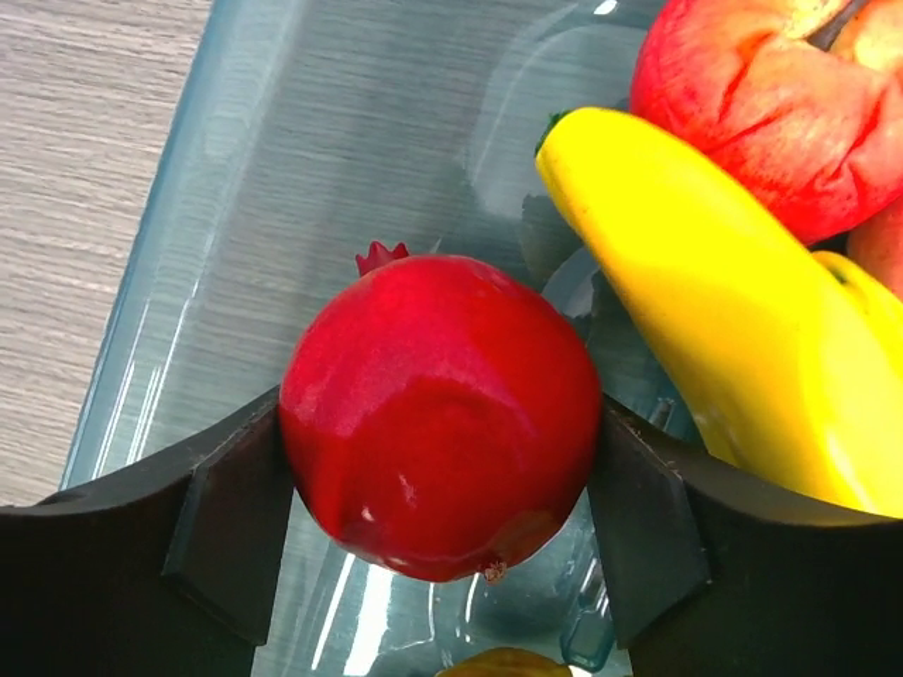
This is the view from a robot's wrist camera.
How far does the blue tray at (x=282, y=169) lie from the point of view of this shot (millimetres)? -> 178 millimetres.
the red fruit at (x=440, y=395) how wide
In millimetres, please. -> 67 millimetres.
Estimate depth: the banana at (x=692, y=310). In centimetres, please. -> 10.4 centimetres.
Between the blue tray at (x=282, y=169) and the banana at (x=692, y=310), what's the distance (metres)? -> 0.134 metres.
